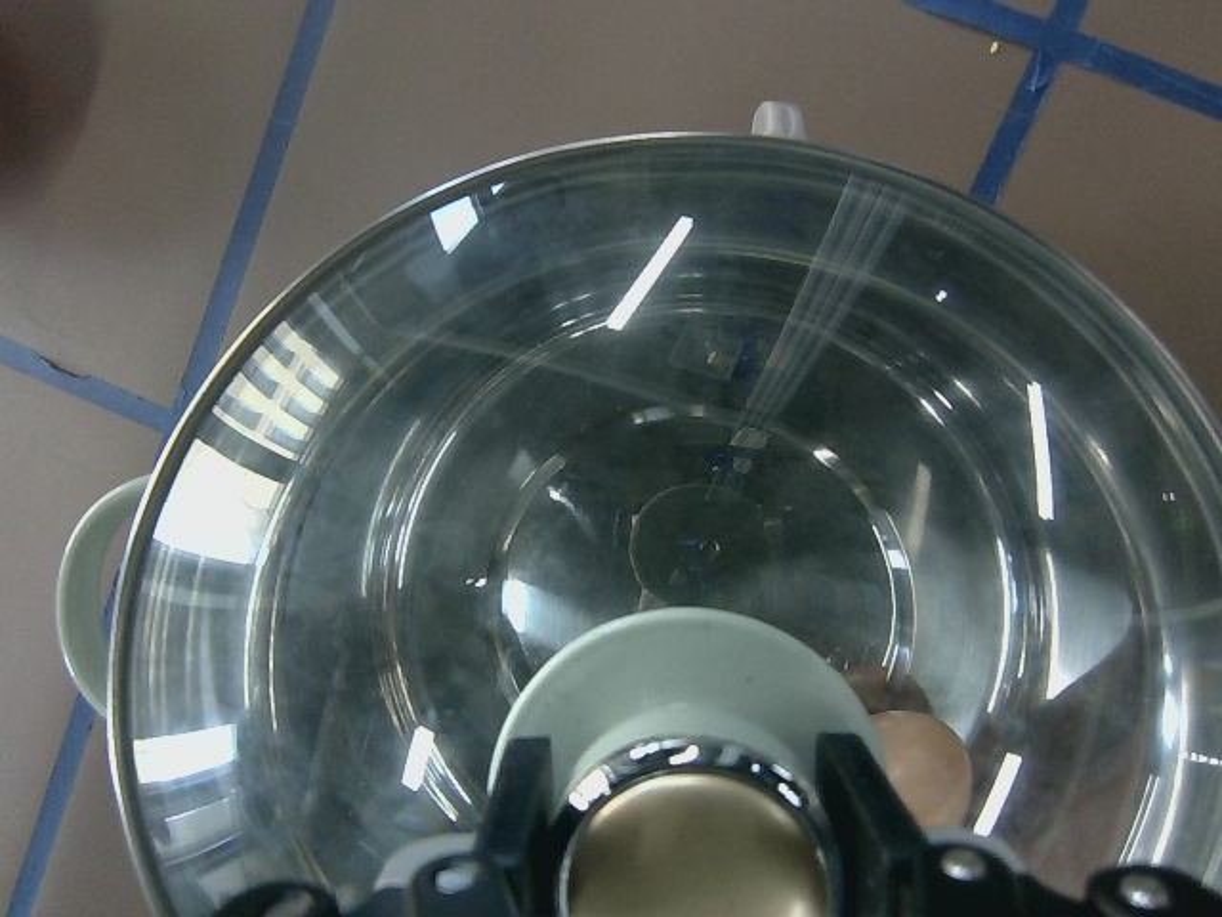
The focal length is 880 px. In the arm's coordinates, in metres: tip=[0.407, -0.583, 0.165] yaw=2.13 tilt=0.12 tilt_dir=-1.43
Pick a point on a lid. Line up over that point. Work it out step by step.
Lid: pixel (770, 381)
Going straight down, the gripper lands at: (682, 784)
Offset right in the picture ≈ 0.022 m
Offset up in the picture ≈ 0.076 m
Picture right, in the arm's axes = (cos(yaw), sin(yaw)) = (cos(2.13), sin(2.13)) = (-0.531, 0.848)
Picture up, in the arm's axes = (-sin(yaw), cos(yaw)) = (-0.848, -0.531)
Move = offset right * picture right + offset up * picture up = 0.022 * (-0.531, 0.848) + 0.076 * (-0.848, -0.531) = (-0.076, -0.022) m
New position = tip + move = (0.407, -0.583) + (-0.076, -0.022) = (0.331, -0.605) m
Length of the move = sqrt((-0.076)^2 + (-0.022)^2) = 0.079 m
Lined up before the move (within 0.02 m)? 0.079 >= 0.02, so no
